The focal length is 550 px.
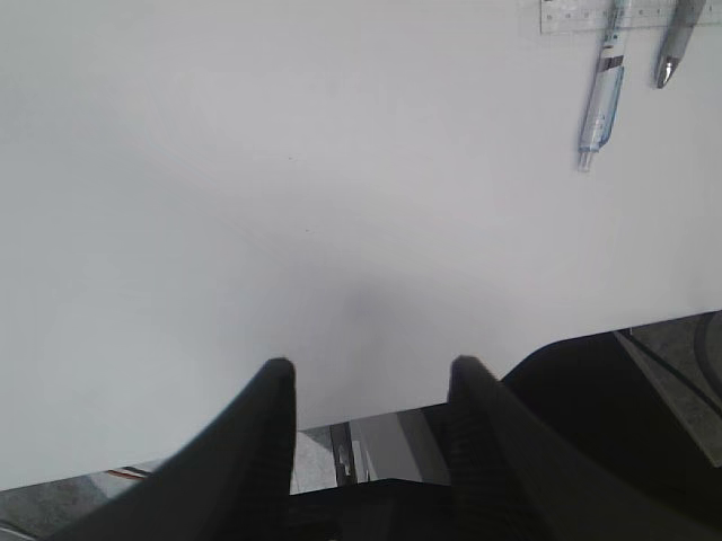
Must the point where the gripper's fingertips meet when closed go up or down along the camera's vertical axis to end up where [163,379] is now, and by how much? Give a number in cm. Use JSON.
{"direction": "down", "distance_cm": 3.5}

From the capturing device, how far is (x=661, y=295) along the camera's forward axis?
0.311 m

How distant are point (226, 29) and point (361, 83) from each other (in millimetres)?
67

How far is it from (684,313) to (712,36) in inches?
5.81

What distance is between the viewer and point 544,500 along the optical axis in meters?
0.069

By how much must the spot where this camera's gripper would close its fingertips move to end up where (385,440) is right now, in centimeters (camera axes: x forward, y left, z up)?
(64.4, -3.0, -22.7)

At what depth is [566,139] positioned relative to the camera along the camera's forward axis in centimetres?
28.6

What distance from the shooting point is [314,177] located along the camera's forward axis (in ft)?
0.906

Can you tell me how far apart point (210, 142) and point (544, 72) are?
0.167 metres

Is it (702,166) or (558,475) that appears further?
(702,166)

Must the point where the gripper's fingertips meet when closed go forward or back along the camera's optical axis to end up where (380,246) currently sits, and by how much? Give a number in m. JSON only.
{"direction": "forward", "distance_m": 0.167}

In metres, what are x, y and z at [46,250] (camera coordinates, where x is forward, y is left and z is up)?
(0.271, 0.152, 0.001)

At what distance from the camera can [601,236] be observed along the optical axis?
300mm

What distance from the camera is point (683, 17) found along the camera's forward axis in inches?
10.70

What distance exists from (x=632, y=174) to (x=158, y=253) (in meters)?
0.247

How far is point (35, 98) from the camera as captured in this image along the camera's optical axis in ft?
0.840

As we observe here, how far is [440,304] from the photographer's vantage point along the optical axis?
299 mm

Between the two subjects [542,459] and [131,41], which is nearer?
[542,459]

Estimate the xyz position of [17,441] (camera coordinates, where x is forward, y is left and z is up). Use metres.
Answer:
(0.292, 0.179, -0.099)

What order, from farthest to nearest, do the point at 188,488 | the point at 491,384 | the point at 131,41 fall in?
the point at 131,41 > the point at 491,384 > the point at 188,488

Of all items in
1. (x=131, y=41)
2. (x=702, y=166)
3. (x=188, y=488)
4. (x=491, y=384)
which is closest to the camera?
(x=188, y=488)

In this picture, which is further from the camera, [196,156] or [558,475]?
[196,156]

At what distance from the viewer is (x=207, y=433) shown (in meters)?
0.087

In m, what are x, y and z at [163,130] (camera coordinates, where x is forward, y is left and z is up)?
(0.264, 0.094, 0.058)

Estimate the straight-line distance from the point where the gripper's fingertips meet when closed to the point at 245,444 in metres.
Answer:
0.042

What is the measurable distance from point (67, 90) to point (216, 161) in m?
0.072

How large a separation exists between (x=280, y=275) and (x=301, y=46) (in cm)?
11.2
